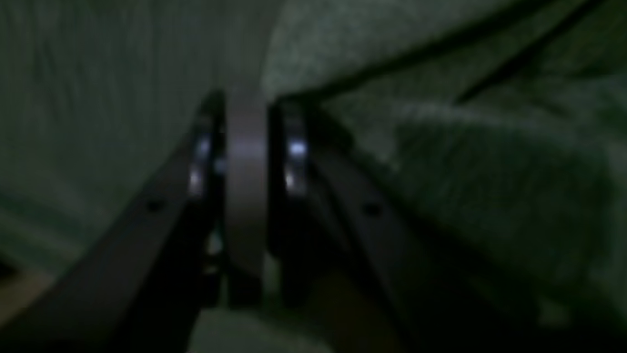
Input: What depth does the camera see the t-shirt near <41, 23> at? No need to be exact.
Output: The camera is 24 centimeters from the t-shirt near <41, 23>.
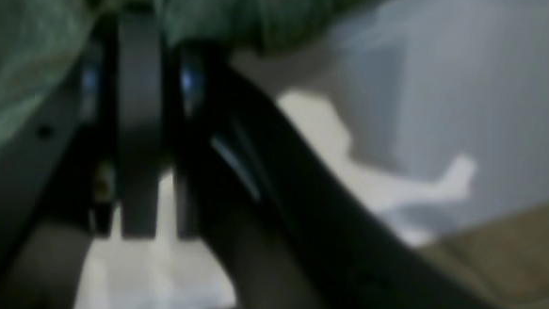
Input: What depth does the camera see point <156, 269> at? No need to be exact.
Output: The camera is 25 centimeters from point <156, 269>.
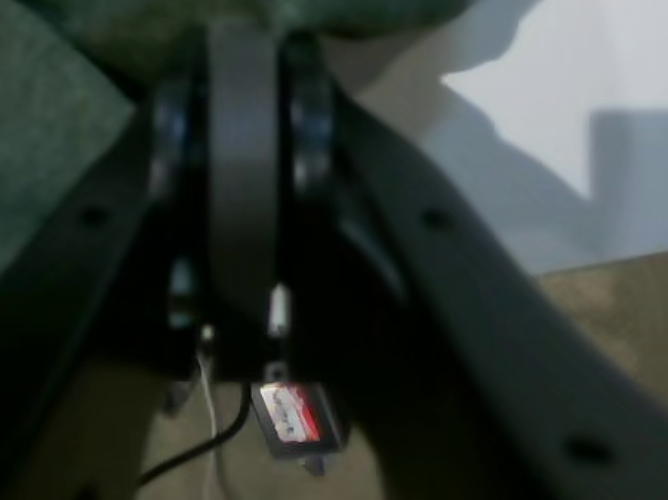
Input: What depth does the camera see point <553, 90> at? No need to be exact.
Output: The camera is 15 centimeters from point <553, 90>.
